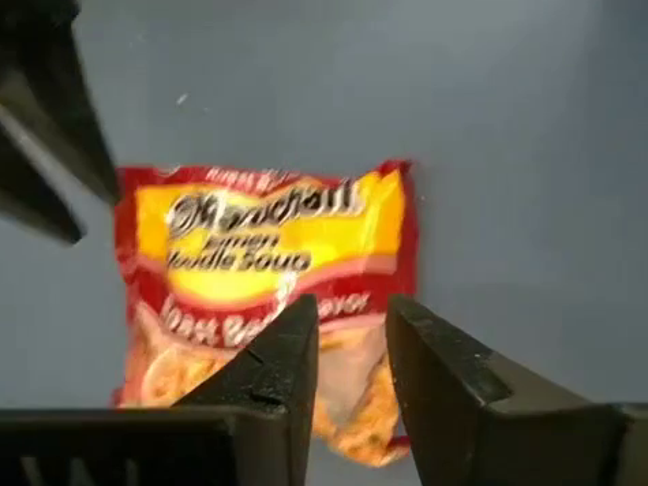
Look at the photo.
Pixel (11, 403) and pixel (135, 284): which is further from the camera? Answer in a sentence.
It's pixel (11, 403).
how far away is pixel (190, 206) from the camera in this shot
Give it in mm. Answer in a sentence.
The depth is 185 millimeters.
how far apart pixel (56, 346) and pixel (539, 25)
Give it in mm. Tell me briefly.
306 millimeters or so.
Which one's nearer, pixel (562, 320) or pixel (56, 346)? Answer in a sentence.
Pixel (562, 320) is nearer.
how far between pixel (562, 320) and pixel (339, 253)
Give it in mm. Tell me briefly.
Looks like 78 millimeters.
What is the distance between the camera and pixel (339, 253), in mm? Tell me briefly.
Approximately 151 millimeters.
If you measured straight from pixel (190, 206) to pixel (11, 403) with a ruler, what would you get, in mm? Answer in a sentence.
They're about 213 millimeters apart.
